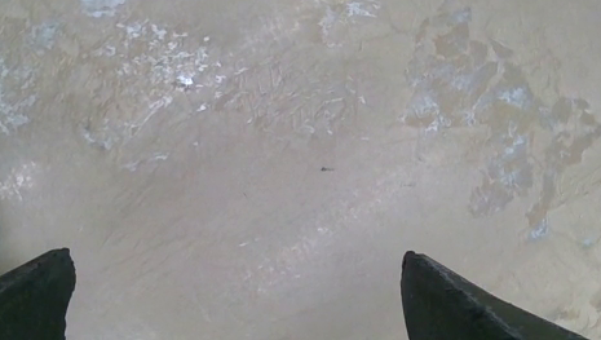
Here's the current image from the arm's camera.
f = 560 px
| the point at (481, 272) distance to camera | 40.8 cm |
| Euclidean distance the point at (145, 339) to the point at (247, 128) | 14.2 cm |
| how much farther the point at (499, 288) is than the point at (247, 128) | 7.5 cm |
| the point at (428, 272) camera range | 12.6 cm |
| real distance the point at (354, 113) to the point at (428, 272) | 24.4 cm |
